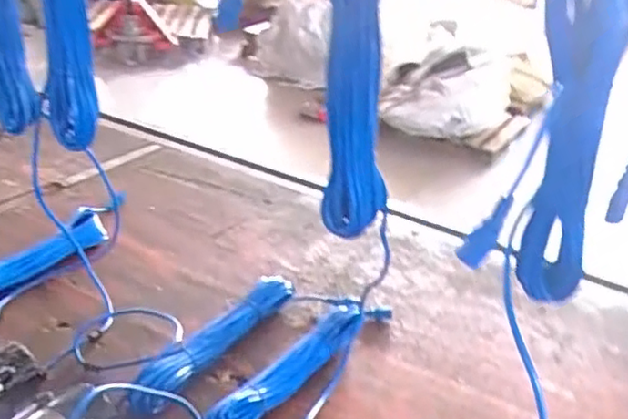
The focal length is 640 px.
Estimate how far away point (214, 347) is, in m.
0.998
